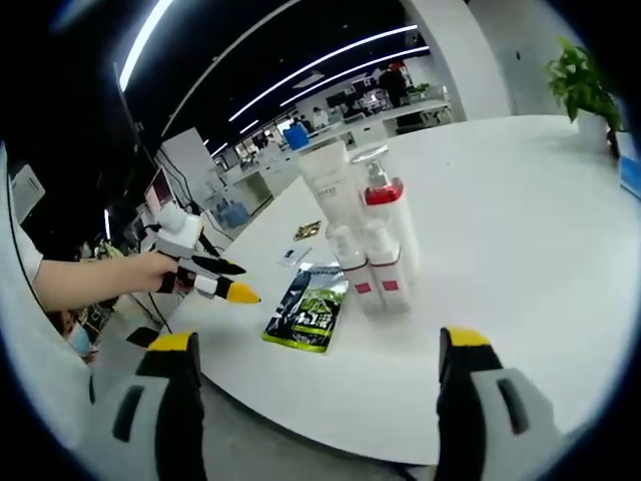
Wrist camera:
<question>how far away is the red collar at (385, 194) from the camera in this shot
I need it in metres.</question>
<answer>0.192</answer>
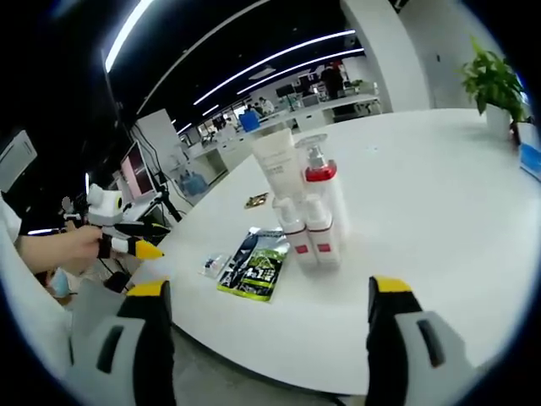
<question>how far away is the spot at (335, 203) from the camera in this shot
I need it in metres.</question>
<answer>0.210</answer>
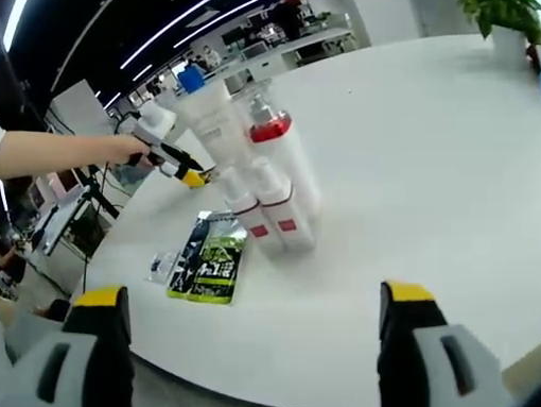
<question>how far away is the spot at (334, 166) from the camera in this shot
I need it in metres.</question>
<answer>0.318</answer>
